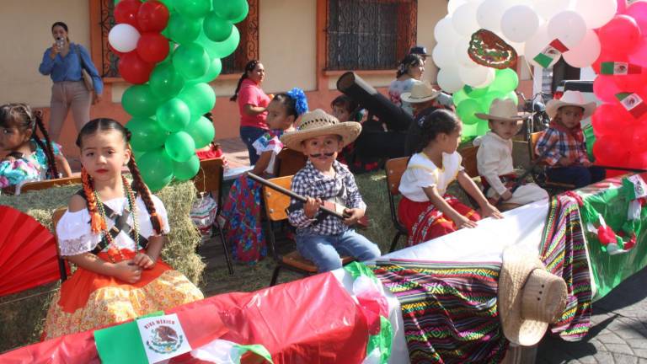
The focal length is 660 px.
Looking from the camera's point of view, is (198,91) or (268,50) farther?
(268,50)

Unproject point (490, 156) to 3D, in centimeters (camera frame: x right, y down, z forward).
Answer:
(138, -21, 546)

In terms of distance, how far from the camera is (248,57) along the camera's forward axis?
36.7 ft

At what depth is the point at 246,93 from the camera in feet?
22.8

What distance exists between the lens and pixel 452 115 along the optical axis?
446cm

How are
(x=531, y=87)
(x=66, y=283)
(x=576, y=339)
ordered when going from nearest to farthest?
(x=66, y=283), (x=576, y=339), (x=531, y=87)

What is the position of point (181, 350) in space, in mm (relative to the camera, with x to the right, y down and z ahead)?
(-465, 554, 2170)

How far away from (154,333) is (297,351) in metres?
0.51

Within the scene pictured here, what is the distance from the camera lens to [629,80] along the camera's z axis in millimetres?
5688

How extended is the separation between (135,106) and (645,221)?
145 inches

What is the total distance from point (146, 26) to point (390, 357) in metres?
2.68

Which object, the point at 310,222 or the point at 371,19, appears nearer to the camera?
the point at 310,222

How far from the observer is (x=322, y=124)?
4145 mm

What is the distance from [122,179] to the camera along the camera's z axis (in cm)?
324

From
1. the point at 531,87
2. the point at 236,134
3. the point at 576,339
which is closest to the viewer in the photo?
the point at 576,339

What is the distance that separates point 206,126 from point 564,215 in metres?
2.44

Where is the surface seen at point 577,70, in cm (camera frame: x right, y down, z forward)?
(591, -260, 1541)

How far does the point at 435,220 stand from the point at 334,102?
95.2 inches

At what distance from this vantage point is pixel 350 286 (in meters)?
2.73

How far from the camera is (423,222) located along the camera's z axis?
452cm

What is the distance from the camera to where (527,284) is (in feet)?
10.5

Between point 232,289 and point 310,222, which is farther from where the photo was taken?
point 232,289

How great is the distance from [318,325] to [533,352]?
5.08ft
